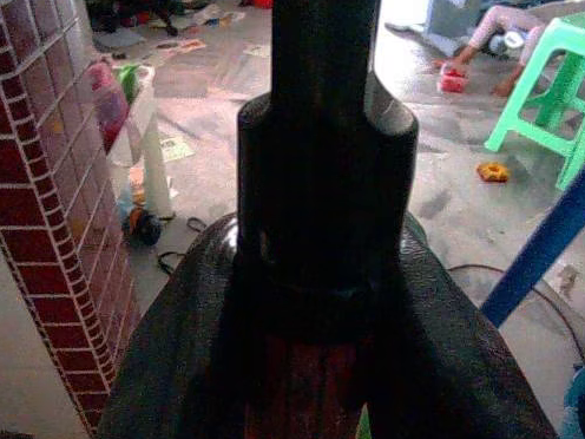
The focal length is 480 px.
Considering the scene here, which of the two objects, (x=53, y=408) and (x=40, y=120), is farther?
(x=53, y=408)

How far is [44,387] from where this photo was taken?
640 mm

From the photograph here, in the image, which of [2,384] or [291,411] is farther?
[2,384]

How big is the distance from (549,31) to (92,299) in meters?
1.371

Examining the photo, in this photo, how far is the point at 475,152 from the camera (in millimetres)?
1533

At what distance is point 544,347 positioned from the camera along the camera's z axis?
0.999 m

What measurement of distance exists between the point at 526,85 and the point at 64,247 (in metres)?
1.376

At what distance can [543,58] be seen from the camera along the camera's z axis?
1.367 meters

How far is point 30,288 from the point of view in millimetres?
503

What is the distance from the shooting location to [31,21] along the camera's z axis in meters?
0.379

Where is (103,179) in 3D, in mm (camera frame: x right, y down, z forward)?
(-234, -49, 580)

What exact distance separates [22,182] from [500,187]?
4.216ft

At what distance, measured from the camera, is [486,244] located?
121.1 cm

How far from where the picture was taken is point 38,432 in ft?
2.405

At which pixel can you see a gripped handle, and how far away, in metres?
(300, 419), 0.079 metres

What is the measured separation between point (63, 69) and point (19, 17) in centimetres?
9.0

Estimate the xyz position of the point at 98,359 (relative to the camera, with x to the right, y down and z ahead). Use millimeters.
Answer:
(-242, 174, 591)

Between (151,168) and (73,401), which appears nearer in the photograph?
(73,401)
